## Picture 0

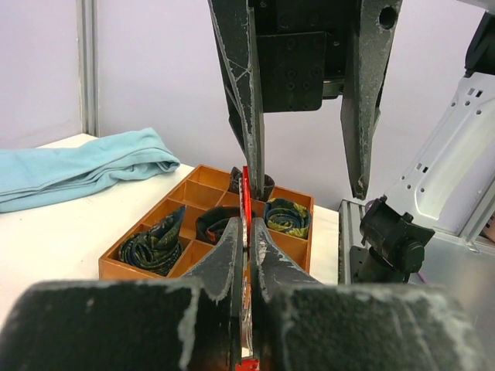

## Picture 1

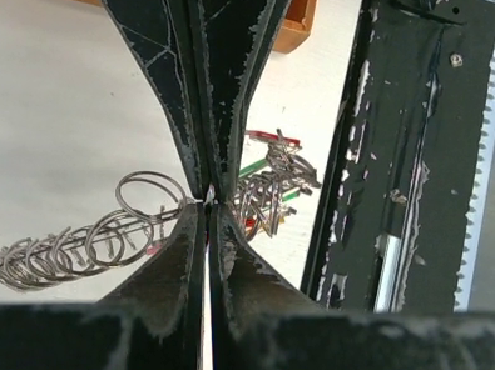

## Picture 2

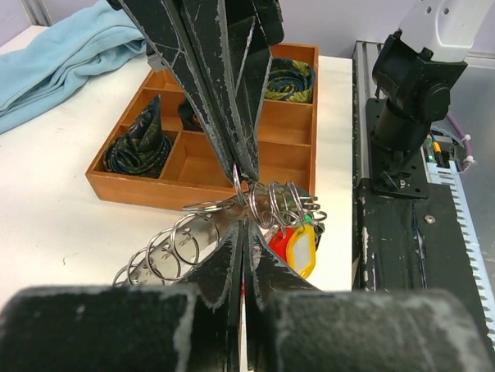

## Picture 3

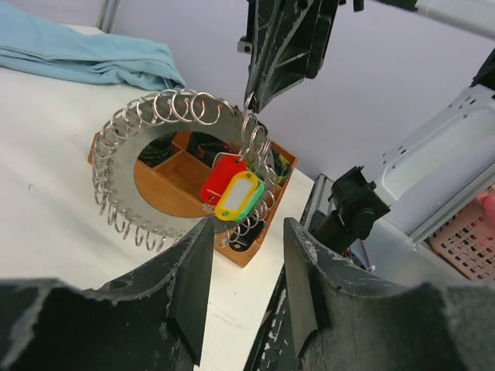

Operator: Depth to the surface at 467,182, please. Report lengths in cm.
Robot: ~70.6 cm
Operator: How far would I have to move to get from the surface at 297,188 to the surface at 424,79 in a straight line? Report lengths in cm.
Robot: ~36.6 cm
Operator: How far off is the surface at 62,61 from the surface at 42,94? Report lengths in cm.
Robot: ~9.9 cm
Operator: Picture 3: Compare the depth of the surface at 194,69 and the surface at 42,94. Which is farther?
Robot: the surface at 194,69
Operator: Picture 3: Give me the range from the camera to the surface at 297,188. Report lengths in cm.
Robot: ~68.3 cm
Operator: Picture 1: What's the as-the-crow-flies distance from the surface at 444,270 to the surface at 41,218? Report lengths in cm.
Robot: ~31.0 cm
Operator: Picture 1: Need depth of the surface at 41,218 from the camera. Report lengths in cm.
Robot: ~33.2 cm
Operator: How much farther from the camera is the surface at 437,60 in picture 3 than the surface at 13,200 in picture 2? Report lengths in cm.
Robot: 23.5 cm
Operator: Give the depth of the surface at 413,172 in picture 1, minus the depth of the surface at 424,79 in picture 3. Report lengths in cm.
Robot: -25.5 cm
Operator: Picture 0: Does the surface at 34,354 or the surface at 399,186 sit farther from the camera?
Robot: the surface at 399,186
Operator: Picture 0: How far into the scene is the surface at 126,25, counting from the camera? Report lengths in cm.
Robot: ~72.5 cm
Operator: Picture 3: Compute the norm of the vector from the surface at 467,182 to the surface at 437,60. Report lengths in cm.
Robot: ~29.5 cm
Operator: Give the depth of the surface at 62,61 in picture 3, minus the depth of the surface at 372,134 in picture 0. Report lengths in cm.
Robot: 39.3 cm
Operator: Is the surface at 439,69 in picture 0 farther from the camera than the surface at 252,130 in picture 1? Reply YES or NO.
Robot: YES
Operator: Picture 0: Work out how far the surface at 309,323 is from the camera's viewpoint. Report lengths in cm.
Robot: ~3.6 cm
